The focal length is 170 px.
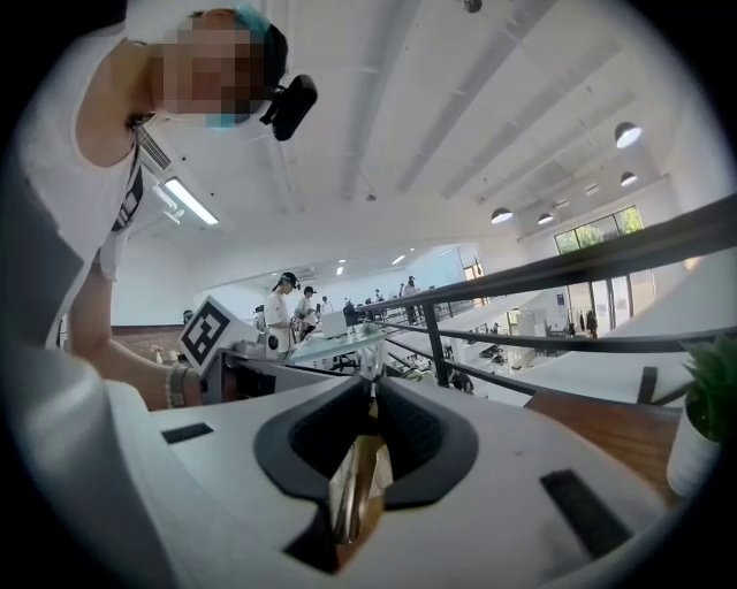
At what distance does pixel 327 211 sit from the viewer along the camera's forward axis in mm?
3852

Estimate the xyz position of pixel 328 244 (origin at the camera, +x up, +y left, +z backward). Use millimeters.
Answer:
(1076, 936, -3883)

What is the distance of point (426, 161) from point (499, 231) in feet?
12.333

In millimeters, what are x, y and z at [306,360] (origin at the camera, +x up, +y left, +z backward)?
(-561, 499, -1289)

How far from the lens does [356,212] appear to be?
3998 millimetres

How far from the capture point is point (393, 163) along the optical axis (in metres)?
3.146

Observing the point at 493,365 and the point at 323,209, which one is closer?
the point at 323,209

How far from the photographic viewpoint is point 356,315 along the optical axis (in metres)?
3.127

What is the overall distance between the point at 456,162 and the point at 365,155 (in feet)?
7.341

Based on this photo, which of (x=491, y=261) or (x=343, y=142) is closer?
(x=343, y=142)

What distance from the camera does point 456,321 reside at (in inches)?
163.79

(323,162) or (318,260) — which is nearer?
(323,162)

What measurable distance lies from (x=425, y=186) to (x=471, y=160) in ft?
4.387

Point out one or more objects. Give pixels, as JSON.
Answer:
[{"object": "clip", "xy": [359, 494]}]

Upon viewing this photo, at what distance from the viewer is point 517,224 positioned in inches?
196.06

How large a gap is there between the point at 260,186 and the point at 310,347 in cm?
306.5

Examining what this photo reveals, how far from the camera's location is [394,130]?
231.8cm

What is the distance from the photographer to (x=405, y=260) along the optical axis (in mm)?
5610
